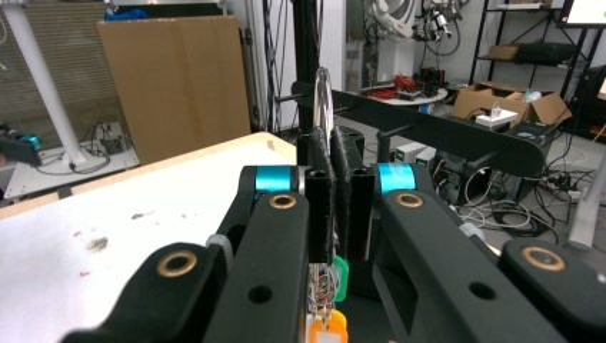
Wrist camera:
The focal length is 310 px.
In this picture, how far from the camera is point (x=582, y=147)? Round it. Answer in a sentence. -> Seen from the camera, point (x=582, y=147) lies at a depth of 2.0 metres.
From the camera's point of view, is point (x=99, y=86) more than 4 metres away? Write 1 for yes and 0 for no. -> 0
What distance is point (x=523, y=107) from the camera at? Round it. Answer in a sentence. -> Measured from the camera, point (x=523, y=107) is 2.0 metres away.
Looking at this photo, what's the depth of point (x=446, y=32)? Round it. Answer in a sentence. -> Point (x=446, y=32) appears at a camera distance of 2.9 metres.
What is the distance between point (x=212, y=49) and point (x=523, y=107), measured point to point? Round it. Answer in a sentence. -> The 3D distance between point (x=212, y=49) and point (x=523, y=107) comes to 2.0 metres.
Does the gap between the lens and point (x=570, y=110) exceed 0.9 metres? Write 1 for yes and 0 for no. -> 1
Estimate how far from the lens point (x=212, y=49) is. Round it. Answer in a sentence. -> Along the camera's viewing axis, point (x=212, y=49) is 1.8 metres out.
